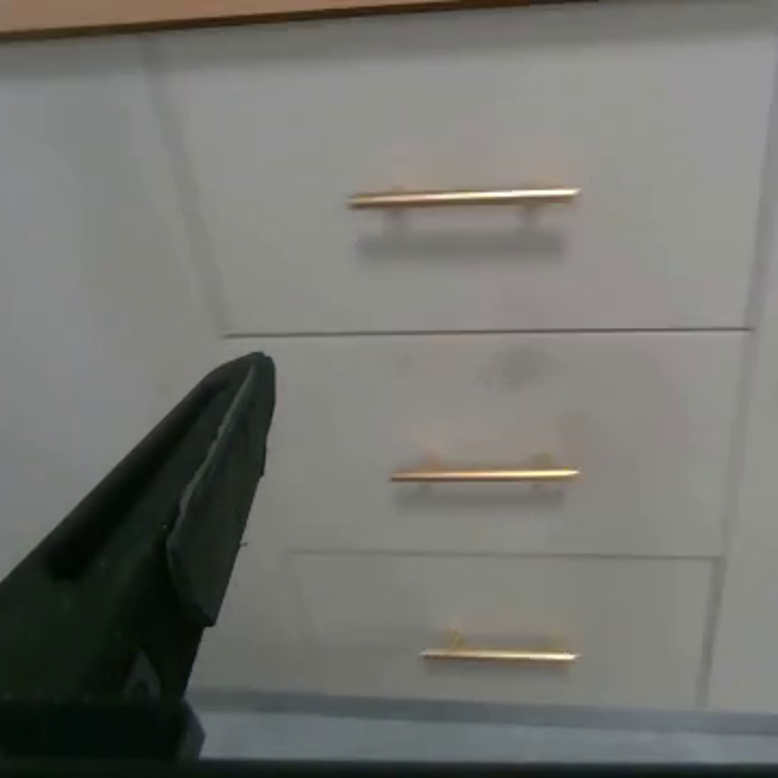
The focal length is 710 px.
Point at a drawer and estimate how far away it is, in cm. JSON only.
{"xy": [597, 98], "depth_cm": 42.5}
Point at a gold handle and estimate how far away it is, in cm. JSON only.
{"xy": [541, 195], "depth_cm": 45.0}
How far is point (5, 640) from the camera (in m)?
0.07
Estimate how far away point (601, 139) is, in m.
0.44
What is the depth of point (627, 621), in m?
0.66
